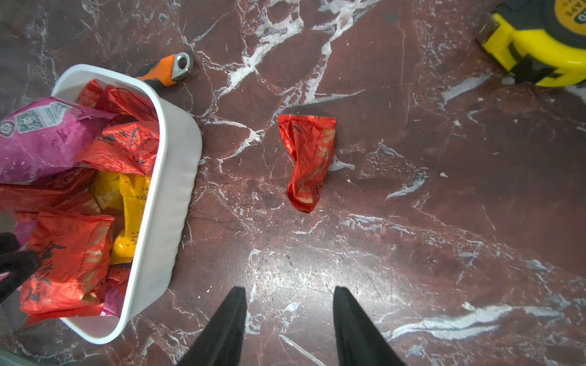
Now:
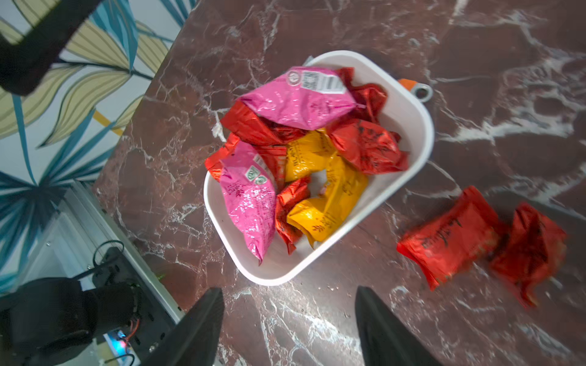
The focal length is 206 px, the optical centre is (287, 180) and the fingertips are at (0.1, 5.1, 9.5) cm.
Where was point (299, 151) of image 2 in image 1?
[101, 186]
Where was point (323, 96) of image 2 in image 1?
[57, 128]
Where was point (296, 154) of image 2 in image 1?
[100, 191]
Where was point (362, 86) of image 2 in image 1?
[105, 92]
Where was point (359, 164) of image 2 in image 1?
[137, 170]
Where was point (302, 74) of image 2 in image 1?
[15, 119]
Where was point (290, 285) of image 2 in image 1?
[178, 311]
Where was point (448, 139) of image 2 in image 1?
[225, 91]
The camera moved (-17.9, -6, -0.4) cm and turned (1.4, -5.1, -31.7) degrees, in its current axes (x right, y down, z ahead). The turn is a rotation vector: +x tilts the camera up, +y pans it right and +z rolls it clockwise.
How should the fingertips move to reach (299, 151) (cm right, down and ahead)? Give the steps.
Match in image 1: (101, 186)
Lens distortion: small
Without the rotation = (101, 186) rotated by (-1.4, 5.1, 31.7) degrees = (153, 103)
Shift in x = 153 - 299 = -146 px
Pixels from centre = 153 - 287 = -134 px
Depth = (focal length * move right - pixels from centre * move ahead) / shift = (206 * (-17.9) - (-134) * (-0.4)) / (-146) = (-3687.4 - 53.6) / (-146) = -3741 / (-146) = 25.6 cm
Right of the camera ~ 1.4 cm
Down from the camera ~ -3.4 cm
Offset = (right, down, depth) - fingertips = (1.4, -3.4, 25.6) - (0.1, 5.1, 9.5) = (1.3, -8.5, 16.1) cm
Between the fingers? no
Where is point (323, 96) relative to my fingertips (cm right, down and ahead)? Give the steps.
Match in image 1: (57, 128)
Lens distortion: small
Without the rotation = (57, 128) rotated by (-1.4, 5.1, 31.7) degrees = (149, 39)
Shift in x = 149 - 323 = -174 px
Pixels from centre = 149 - 287 = -138 px
Depth = (focal length * move right - pixels from centre * move ahead) / shift = (206 * (-17.9) - (-138) * (-0.4)) / (-174) = (-3687.4 - 55.2) / (-174) = -3742.6 / (-174) = 21.5 cm
Right of the camera ~ 3.8 cm
Down from the camera ~ -8.2 cm
Offset = (right, down, depth) - fingertips = (3.8, -8.2, 21.5) - (0.1, 5.1, 9.5) = (3.7, -13.3, 12.0) cm
Between the fingers? no
